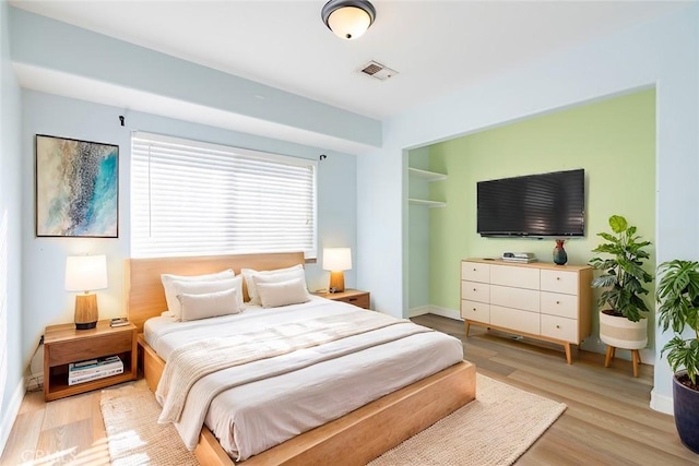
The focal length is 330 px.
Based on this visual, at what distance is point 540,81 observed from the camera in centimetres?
284

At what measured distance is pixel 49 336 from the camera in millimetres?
2457

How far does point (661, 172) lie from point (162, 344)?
369cm

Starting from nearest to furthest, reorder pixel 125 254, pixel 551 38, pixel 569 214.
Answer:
pixel 551 38
pixel 125 254
pixel 569 214

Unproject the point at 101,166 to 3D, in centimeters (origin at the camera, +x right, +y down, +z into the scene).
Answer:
(-215, -58, 285)

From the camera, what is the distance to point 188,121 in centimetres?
332

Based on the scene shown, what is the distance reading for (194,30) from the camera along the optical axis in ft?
7.87

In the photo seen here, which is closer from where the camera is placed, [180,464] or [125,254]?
[180,464]

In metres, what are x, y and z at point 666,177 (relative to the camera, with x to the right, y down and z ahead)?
(2.14, -0.37, 2.22)

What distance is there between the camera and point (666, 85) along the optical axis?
2.23 meters

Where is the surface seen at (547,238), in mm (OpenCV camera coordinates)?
(2302, 63, 3832)

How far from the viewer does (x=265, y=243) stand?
388 centimetres

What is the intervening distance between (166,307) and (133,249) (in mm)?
614

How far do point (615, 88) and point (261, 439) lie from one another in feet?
10.7

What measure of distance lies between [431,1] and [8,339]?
134 inches

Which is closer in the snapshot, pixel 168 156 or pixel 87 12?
pixel 87 12

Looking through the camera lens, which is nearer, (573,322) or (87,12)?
(87,12)

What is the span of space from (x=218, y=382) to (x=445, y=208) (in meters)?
4.09

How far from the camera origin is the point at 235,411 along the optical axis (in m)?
1.47

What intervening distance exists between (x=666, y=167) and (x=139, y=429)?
3.85 metres

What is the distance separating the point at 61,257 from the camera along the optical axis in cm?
270

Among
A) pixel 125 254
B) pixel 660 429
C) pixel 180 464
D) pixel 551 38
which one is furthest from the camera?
pixel 125 254

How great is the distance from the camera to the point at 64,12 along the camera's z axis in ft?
7.25
